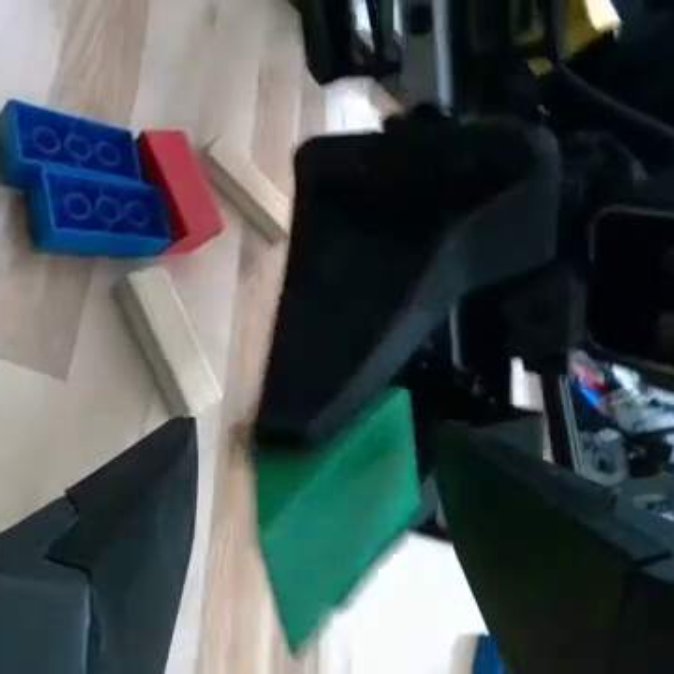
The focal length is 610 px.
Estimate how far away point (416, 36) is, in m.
0.14
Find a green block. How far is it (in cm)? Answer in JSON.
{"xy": [339, 489], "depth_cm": 10.3}
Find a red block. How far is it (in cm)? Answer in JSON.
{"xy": [173, 171], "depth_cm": 31.7}
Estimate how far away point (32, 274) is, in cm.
27.7
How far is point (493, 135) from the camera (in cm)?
12.5
